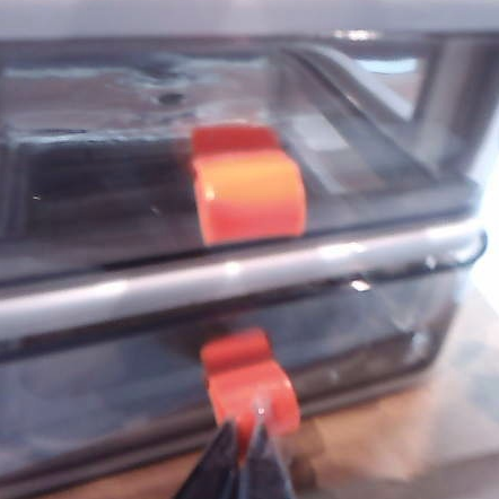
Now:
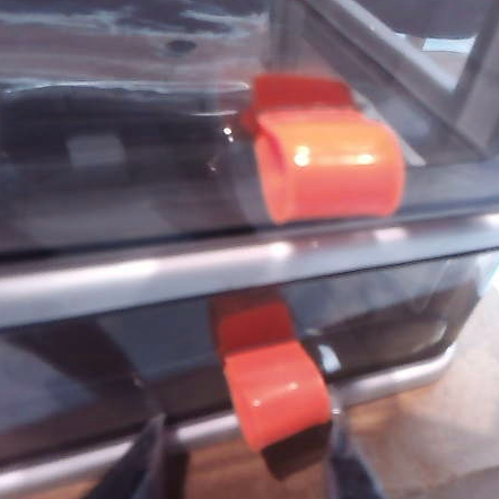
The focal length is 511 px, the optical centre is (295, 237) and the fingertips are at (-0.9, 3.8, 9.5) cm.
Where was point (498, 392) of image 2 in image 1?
[481, 394]
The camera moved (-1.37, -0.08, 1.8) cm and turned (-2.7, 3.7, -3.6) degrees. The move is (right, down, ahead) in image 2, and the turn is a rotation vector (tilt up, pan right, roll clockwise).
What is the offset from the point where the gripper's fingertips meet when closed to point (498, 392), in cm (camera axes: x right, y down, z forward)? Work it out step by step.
Same point in image 1: (481, 394)
Lens distortion: small
Corrected for the turn = (481, 394) rotated by (2.7, -3.7, 3.6) degrees = (433, 375)
Parallax in x = 433 − 498 = -65 px
Pixels from centre = 433 − 295 = 138 px
Depth = (focal length × move right − pixels from centre × move ahead) ÷ parallax = (511 × (-1.37) − 138 × 1.8) ÷ (-65) = (-700.07 − 248.4) ÷ (-65) = -948.47 ÷ (-65) = 14.6 cm
Right of the camera = (x − centre x) × depth ÷ focal length = (498 − 295) × 14.6 ÷ 511 = 5.8 cm
Down from the camera = (y − centre y) × depth ÷ focal length = (392 − 237) × 14.6 ÷ 511 = 4.4 cm
From the fingertips = (right, down, depth) − fingertips = (5.8, 4.4, 14.6) − (-0.9, 3.8, 9.5) = (6.7, 0.6, 5.1) cm
If I closed now, would that point be between the fingertips? no
